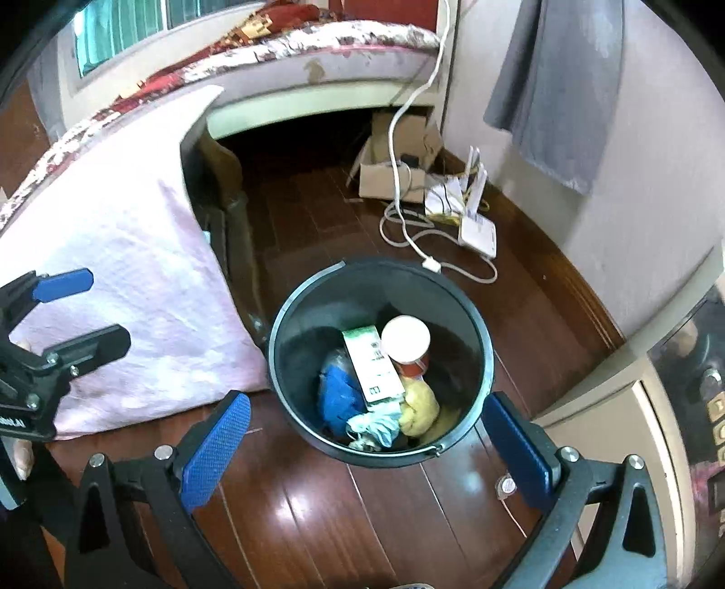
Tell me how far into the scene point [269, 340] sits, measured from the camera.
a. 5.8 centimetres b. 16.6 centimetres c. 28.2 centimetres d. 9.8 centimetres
c.
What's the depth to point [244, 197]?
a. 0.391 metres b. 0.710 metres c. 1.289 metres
b.
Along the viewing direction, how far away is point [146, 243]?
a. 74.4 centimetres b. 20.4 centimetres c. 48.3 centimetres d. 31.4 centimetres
b.
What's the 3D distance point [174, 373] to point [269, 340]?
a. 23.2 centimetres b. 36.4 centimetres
a.
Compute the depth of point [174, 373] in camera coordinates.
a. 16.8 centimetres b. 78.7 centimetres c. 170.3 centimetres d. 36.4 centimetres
d.
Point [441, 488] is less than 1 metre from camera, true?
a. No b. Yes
b.
